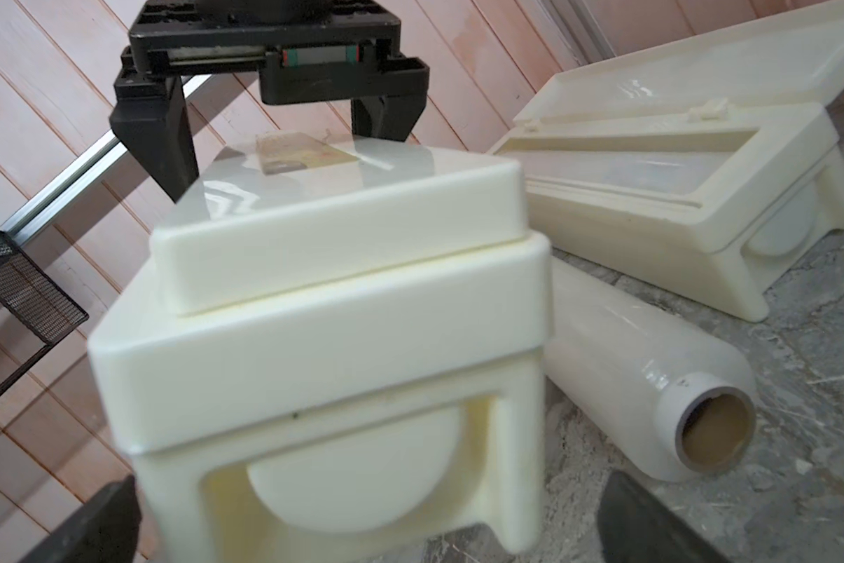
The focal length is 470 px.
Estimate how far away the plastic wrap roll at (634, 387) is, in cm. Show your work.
Actual size ≈ 6.3 cm
Edge pixels: (610, 439), (670, 314)
Size in the image = √((670 - 610)² + (439 - 314)²) = 139 px
Distance from the camera = focal length × actual size / size in the image = 470 × 6.3 / 139 = 21.3 cm
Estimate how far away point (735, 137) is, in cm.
26.7
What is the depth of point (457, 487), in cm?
10.9
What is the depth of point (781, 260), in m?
0.259
